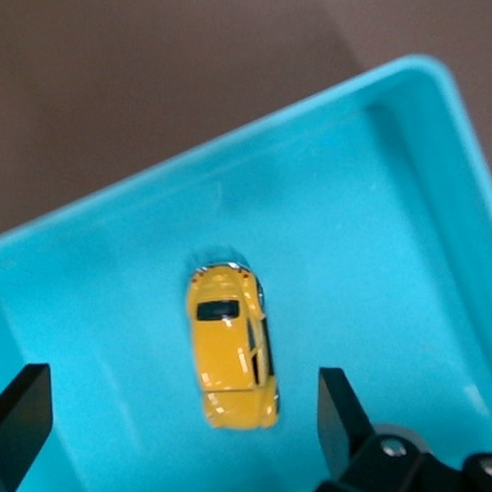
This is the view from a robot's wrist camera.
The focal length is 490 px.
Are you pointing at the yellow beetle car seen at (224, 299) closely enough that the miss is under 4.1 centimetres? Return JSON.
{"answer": true}
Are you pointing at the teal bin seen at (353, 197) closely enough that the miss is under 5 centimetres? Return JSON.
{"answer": false}
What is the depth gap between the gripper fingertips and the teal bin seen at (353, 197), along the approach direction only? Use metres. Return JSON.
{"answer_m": 0.132}
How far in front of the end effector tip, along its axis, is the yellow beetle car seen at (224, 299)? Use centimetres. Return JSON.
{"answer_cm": 11.9}
